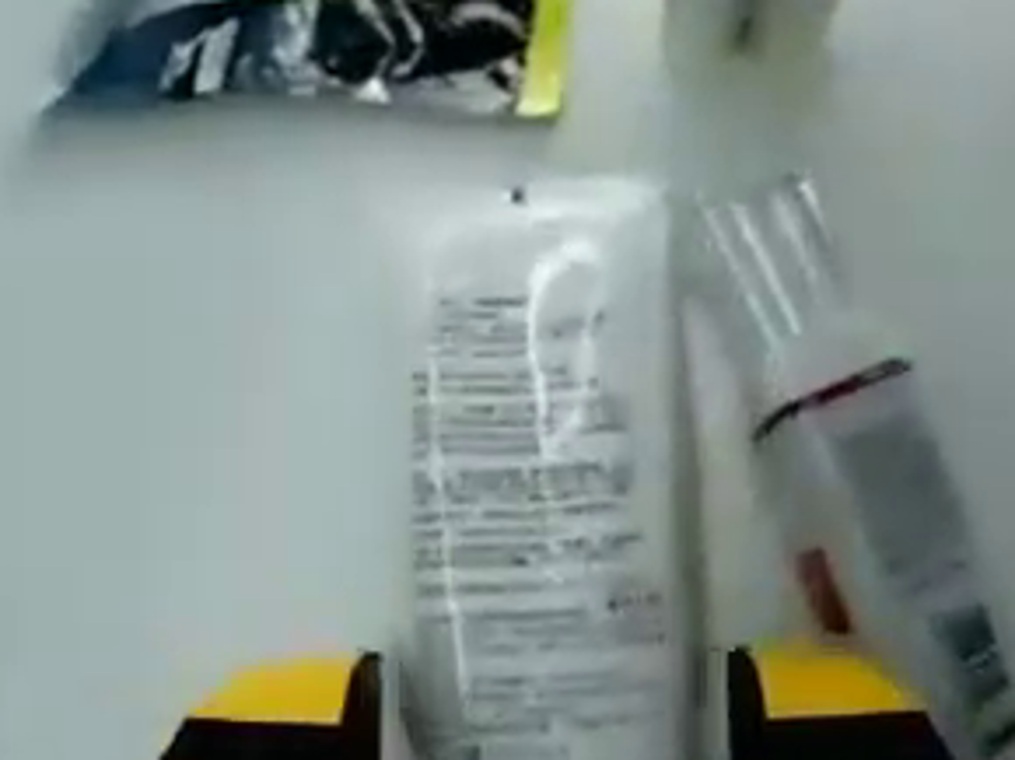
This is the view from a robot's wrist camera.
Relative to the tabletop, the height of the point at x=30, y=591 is 0.0 centimetres.
